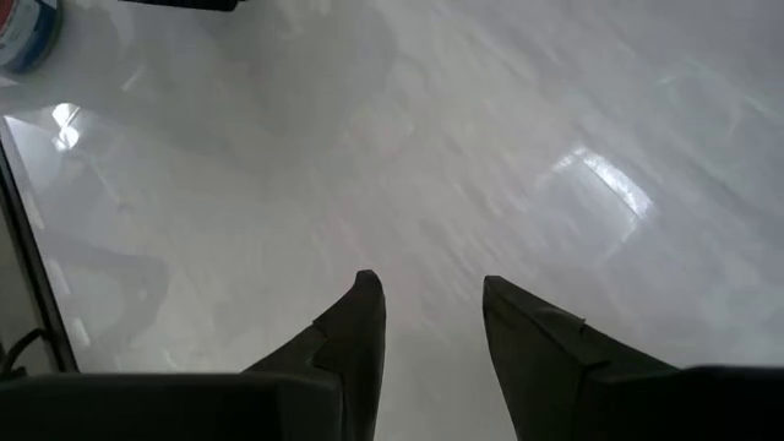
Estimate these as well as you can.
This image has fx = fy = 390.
From the tips of the fingers, how far forward along the approach axis is the can?
Options: 7.3 cm | 47.1 cm | 25.3 cm | 13.5 cm
25.3 cm
From the wrist cam's point of view, where is the can relative to the gripper's aim, horizontally and vertically?
Options: right: 30.2 cm, up: 8.8 cm | left: 30.2 cm, down: 8.8 cm | left: 30.2 cm, up: 8.8 cm | right: 30.2 cm, down: 8.8 cm
left: 30.2 cm, up: 8.8 cm
